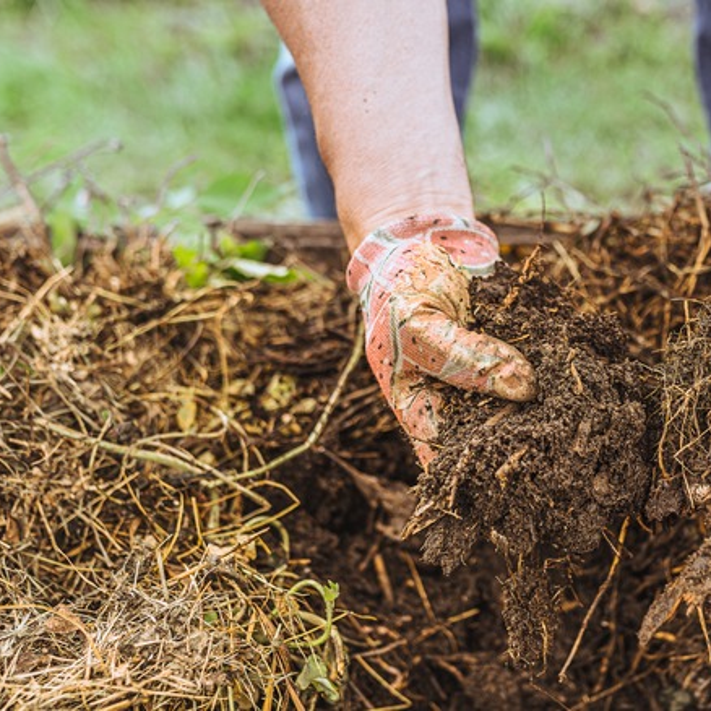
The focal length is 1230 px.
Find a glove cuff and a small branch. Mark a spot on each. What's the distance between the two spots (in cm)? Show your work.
Glove cuff: at (417, 229), depth ≈ 74.4 cm
Small branch: at (596, 601), depth ≈ 69.2 cm
Offset across the image ≈ 23.9 cm
Depth offset = 74.4 − 69.2 = 5.2 cm
Distance = √(offset across the image² + depth offset²) = √(23.9² + 5.2²) = 24.5 cm
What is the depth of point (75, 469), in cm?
75.4
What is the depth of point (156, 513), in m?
0.762
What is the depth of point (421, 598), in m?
0.796
